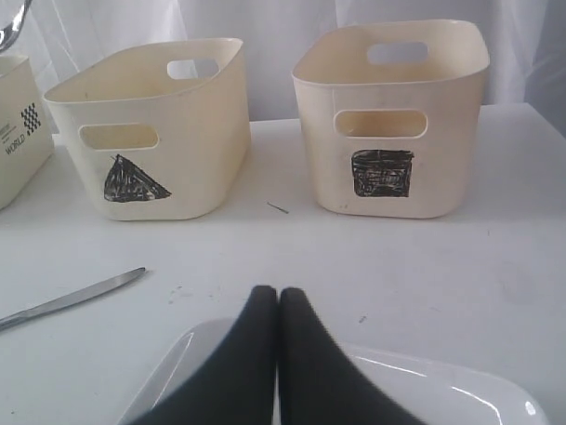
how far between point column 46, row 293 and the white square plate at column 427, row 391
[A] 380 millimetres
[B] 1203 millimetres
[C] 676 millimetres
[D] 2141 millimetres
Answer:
[A]
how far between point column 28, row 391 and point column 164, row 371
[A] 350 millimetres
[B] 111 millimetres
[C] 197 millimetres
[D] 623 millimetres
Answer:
[B]
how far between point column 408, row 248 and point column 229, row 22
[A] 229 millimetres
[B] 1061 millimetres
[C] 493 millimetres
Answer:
[C]
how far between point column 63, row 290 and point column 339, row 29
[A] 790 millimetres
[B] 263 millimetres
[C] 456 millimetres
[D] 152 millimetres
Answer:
[C]
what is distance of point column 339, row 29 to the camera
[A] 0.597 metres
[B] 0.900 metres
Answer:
[A]
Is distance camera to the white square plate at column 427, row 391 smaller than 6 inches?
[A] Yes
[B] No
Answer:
[B]
